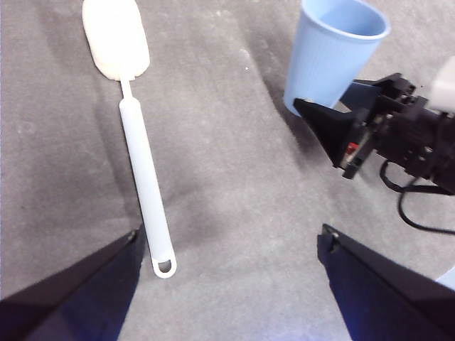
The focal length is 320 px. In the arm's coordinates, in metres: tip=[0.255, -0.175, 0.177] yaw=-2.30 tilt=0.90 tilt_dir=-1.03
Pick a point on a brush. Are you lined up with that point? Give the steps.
Brush: at (146, 177)
Spot straight below the gripper: (164, 291)
Gap right in the image ≈ -0.029 m
Gap up in the image ≈ 0.091 m
Image right, in the arm's axes = (cos(yaw), sin(yaw)) = (cos(-2.30), sin(-2.30)) = (-0.666, -0.746)
Image up, in the arm's axes = (-sin(yaw), cos(yaw)) = (0.746, -0.666)
Move = gap right * image right + gap up * image up = -0.029 * (-0.666, -0.746) + 0.091 * (0.746, -0.666) = (0.087, -0.039) m
Goal = tip + move = (0.255, -0.175) + (0.087, -0.039) = (0.342, -0.214) m
Length of the move = sqrt(0.087^2 + (-0.039)^2) = 0.095 m
Lined up (within 0.02 m)? 0.095 >= 0.02, so no
